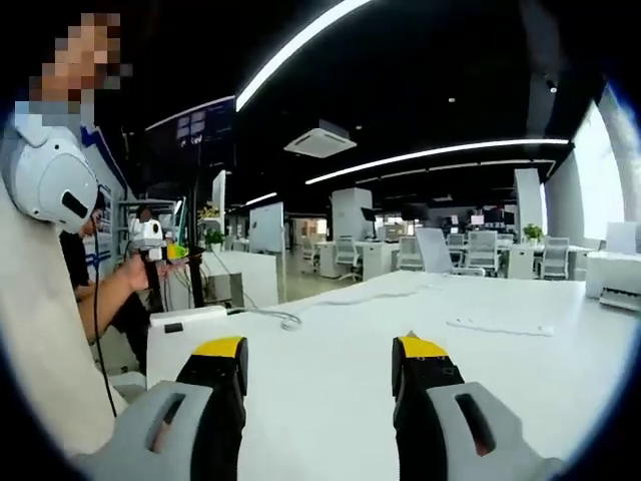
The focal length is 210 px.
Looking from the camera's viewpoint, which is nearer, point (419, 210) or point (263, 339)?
point (263, 339)

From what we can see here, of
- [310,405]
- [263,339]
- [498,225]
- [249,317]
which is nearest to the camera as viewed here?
[310,405]

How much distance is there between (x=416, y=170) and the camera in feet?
14.780

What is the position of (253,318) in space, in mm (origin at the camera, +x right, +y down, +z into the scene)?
(-170, 192, 502)

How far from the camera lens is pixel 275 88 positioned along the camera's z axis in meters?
2.032

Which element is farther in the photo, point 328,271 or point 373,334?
point 328,271

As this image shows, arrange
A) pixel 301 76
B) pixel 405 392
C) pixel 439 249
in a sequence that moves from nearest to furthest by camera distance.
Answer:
pixel 405 392
pixel 439 249
pixel 301 76

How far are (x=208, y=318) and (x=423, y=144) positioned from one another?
4.201 meters

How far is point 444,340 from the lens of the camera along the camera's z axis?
33.5cm

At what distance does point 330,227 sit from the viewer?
5.225m

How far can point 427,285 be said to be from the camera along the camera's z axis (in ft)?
2.514

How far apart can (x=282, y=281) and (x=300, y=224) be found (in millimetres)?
2882

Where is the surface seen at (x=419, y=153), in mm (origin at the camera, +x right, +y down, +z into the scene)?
(1883, -1704, 3439)

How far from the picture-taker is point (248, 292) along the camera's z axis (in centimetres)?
193.7

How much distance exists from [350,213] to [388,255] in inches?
62.97

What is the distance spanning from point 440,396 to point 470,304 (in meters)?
0.620

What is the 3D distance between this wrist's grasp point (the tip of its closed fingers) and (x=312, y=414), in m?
0.161

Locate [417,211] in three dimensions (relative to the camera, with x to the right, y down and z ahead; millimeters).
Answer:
(1939, -630, 3875)

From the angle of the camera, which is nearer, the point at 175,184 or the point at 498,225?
the point at 175,184

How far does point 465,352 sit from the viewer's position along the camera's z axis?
27.4 cm

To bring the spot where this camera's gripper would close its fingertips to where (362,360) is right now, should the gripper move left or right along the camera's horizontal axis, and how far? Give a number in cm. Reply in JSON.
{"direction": "right", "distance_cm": 5.9}

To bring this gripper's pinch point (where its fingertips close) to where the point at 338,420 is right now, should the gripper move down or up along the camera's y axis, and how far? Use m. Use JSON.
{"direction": "down", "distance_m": 0.148}

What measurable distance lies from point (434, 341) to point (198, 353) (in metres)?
0.409

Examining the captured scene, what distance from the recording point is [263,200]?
16.424 feet

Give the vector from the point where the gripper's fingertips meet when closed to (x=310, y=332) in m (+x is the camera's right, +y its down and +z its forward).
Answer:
(-0.031, 0.138, 0.303)

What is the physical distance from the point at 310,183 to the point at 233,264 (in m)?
3.584

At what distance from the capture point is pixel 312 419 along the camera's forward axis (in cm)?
18.1
